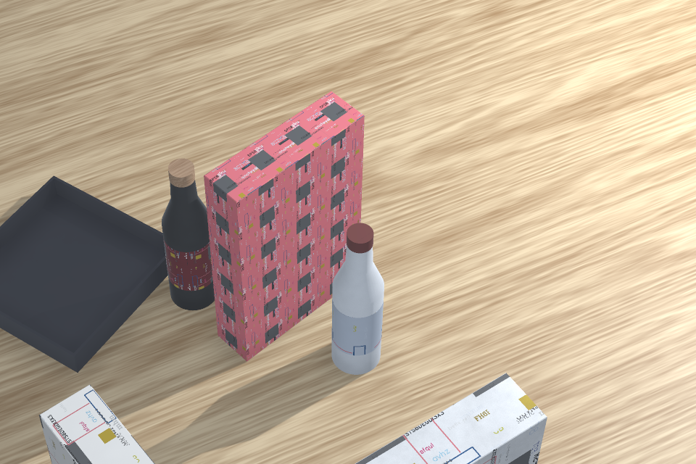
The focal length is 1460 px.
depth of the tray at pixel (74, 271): 1.87 m
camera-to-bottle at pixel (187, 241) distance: 1.73 m
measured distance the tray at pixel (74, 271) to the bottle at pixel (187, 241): 0.21 m
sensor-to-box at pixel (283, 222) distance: 1.65 m
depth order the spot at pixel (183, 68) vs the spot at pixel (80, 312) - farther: The spot at pixel (183, 68)
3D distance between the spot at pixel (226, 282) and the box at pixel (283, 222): 0.11 m
